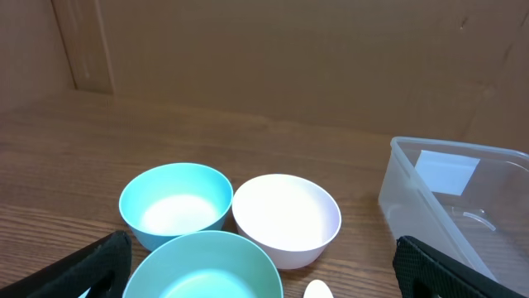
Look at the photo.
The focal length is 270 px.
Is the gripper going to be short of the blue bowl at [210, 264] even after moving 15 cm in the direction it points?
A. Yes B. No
B.
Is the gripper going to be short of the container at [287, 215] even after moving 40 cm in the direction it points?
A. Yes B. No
B.
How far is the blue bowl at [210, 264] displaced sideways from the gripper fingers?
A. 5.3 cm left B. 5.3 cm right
A.
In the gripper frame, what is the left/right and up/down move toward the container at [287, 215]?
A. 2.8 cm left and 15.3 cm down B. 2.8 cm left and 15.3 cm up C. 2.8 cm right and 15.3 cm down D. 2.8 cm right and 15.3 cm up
C.
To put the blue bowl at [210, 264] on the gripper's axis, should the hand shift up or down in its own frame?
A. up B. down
B.
